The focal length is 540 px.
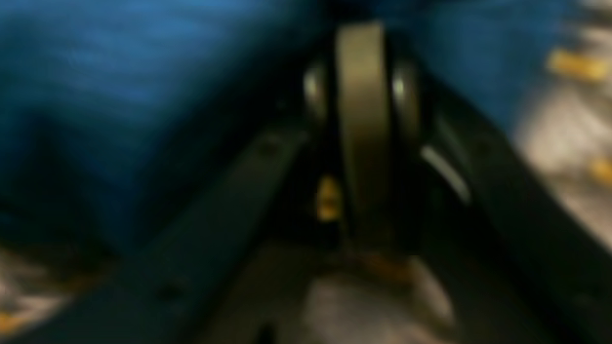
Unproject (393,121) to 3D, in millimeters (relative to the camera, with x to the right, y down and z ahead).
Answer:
(16, -9, 94)

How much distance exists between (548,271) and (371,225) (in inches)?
1.79

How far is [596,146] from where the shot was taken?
4.32 inches

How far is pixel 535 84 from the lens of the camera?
4.30 inches

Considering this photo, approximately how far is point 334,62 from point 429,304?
0.062m

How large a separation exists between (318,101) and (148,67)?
3.1 centimetres

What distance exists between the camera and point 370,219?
0.330 feet

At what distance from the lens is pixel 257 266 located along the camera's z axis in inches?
2.70

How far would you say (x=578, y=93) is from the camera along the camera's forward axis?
110 millimetres

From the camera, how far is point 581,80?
109mm

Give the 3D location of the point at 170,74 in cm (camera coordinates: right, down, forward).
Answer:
(-2.3, -1.7, 9.7)

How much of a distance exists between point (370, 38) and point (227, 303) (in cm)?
5.6

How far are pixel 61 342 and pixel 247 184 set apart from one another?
0.030 metres

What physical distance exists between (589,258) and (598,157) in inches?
2.38

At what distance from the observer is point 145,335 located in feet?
0.184

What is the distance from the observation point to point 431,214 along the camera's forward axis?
8.8 cm

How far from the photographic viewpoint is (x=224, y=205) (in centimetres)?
7.5

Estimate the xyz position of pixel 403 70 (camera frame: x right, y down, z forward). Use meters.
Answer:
(0.018, -0.018, 0.093)
